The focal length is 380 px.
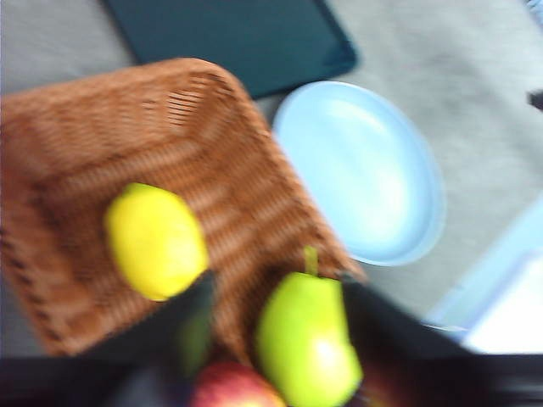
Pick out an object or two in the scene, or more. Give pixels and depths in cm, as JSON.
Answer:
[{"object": "brown wicker basket", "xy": [59, 136], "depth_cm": 26.1}, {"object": "small yellow lemon", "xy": [155, 241], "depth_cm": 23.7}]

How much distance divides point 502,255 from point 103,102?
0.470 meters

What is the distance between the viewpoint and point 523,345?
1.428 ft

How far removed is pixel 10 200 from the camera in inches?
9.04

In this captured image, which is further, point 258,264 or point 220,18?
point 220,18

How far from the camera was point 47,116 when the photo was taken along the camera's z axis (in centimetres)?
24.6

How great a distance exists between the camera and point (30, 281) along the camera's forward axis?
0.662ft

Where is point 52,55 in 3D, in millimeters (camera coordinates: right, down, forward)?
(-185, -122, 317)

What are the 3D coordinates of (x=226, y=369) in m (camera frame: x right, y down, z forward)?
(-0.032, 0.103, 0.241)

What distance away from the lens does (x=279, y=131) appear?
0.389 m

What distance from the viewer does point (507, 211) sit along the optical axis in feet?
1.681

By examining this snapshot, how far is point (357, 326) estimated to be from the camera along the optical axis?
0.355 feet

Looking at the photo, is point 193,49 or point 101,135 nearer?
point 101,135

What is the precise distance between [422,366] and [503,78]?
0.700 m

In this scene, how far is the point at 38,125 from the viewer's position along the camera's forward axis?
246 millimetres

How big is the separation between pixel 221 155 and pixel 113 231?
115 mm

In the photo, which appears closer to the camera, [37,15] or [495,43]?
[37,15]

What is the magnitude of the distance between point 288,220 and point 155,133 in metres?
0.130
